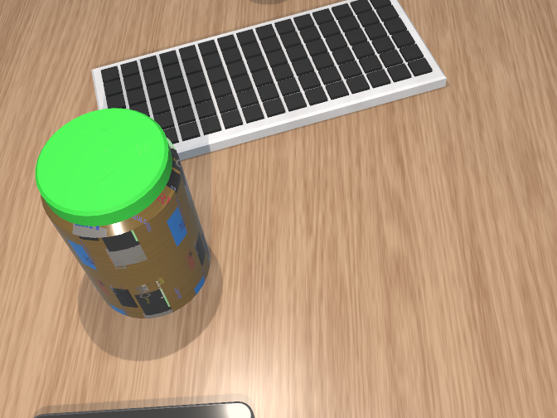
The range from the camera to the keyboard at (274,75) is 23.3 inches.
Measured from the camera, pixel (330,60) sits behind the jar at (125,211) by 8.6 inches.
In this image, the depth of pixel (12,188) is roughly 22.2 inches.
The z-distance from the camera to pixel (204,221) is 20.8 inches.
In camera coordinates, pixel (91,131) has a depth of 15.9 inches.
